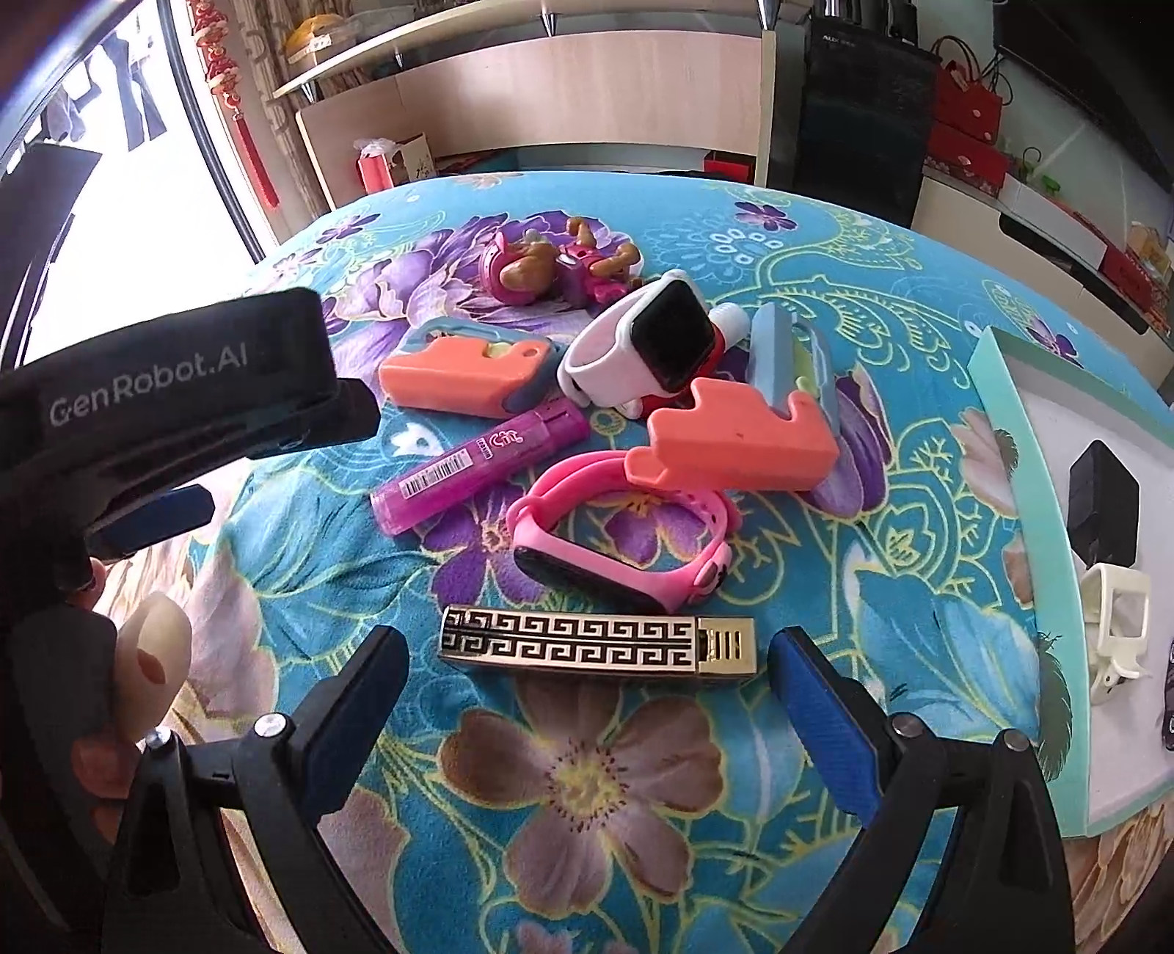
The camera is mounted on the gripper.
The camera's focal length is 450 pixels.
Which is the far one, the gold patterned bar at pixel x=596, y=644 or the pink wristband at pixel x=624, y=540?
pink wristband
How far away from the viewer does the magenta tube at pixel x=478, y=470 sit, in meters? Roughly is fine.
0.15
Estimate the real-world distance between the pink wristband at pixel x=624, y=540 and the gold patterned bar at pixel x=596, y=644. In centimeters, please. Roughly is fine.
4
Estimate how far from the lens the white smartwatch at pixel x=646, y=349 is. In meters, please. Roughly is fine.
0.14
